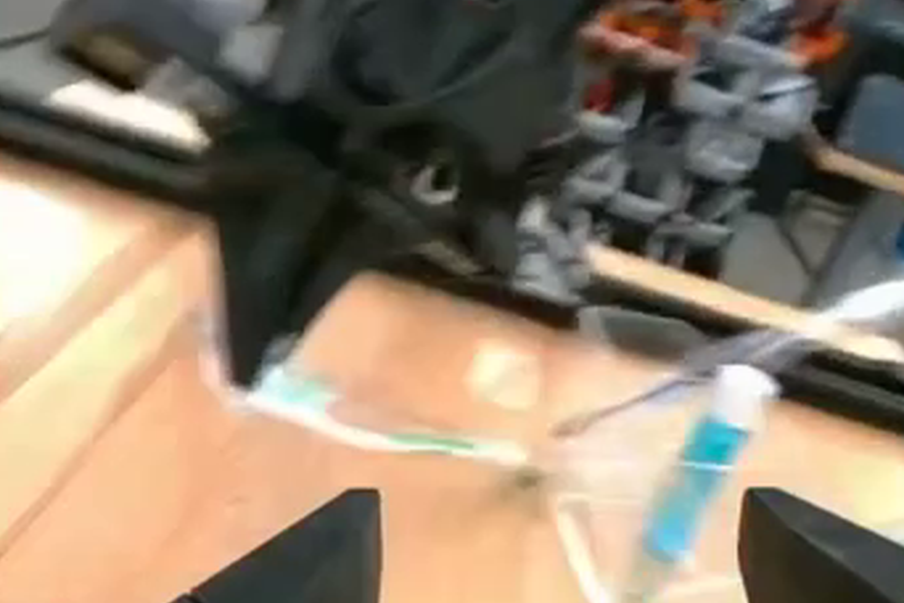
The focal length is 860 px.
Operator: What is the distance between the camera and the blue tube at (x=701, y=482)? Roughly is fine. Don't use digits.
Robot: Fifteen inches
Operator: How far to the side of the end effector does the blue tube at (x=701, y=482) lie? Roughly is fine. Don't use digits.
Robot: Right: three inches
